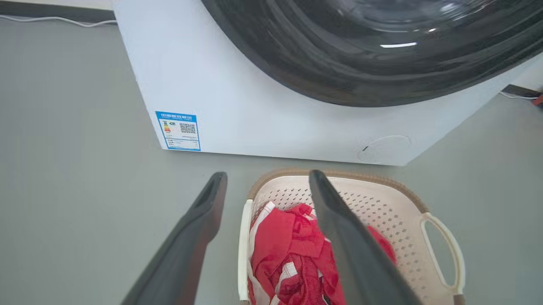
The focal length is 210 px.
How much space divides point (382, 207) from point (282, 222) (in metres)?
0.19

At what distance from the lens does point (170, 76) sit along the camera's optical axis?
31.2 centimetres

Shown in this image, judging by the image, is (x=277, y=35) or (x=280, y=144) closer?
(x=277, y=35)

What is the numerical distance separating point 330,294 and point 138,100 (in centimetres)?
62.1

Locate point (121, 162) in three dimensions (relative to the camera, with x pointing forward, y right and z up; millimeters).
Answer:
(429, -316, 0)

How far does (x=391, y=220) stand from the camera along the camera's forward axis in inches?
14.78

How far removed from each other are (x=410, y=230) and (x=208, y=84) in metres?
0.41

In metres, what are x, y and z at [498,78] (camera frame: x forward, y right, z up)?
(0.324, 0.380, 0.141)

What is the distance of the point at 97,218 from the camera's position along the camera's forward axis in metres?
0.36

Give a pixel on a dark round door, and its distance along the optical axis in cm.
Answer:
(360, 51), 25.7 cm

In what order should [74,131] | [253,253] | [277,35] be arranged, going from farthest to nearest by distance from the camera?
[74,131]
[253,253]
[277,35]

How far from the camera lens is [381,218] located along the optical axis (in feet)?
1.27

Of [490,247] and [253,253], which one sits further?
[490,247]

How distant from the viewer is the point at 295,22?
0.23 meters

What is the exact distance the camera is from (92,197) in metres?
0.38

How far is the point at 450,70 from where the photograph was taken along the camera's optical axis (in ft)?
0.88

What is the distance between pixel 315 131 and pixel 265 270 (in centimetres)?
27.2

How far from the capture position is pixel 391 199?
0.36 m

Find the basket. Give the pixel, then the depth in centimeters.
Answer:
(381, 212), 38.5 centimeters

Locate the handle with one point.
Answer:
(242,250)
